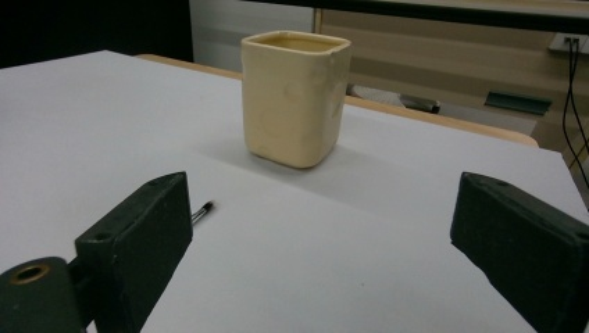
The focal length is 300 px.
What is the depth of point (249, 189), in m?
0.259
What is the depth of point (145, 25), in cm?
147.8
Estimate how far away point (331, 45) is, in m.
0.288
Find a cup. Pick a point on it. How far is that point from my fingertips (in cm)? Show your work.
Where the fingertips would meet: at (317, 183), depth ≈ 11.2 cm
Cup: at (295, 63), depth ≈ 23.1 cm
Forward = object depth - fingertip depth = 23.1 - 11.2 = 11.9 cm
Right of the fingertips ≈ -0.8 cm
Down from the fingertips ≈ -8.6 cm
Distance = √(forward² + right² + down²) = √(11.9² + (-0.8)² + (-8.6)²) = 14.7 cm
